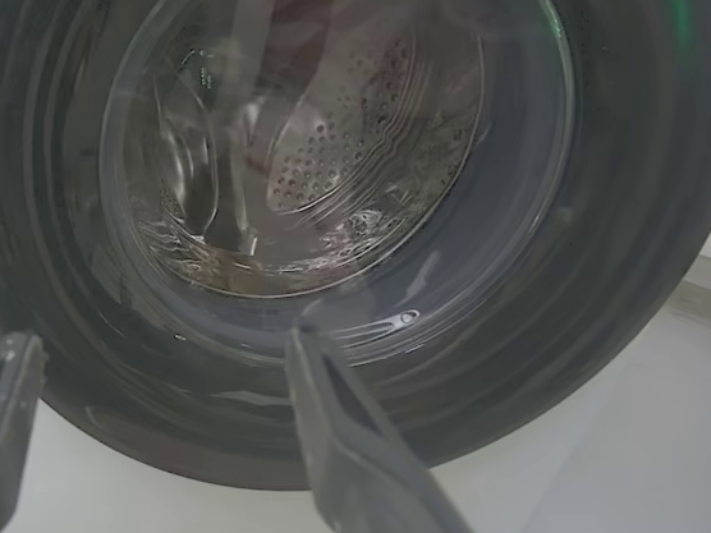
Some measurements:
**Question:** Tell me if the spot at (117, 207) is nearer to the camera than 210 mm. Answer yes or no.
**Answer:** no

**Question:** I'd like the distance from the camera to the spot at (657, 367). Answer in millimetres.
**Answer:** roughly 1419 mm

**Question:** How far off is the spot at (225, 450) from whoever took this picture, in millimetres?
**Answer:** roughly 481 mm

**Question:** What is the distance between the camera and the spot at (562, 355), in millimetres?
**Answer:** roughly 523 mm

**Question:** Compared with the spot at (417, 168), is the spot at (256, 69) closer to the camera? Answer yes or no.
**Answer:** yes

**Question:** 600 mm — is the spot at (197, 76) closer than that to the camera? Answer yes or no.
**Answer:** yes

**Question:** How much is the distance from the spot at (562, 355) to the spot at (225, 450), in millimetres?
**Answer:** roughly 263 mm

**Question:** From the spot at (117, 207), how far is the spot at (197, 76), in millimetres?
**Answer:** roughly 101 mm

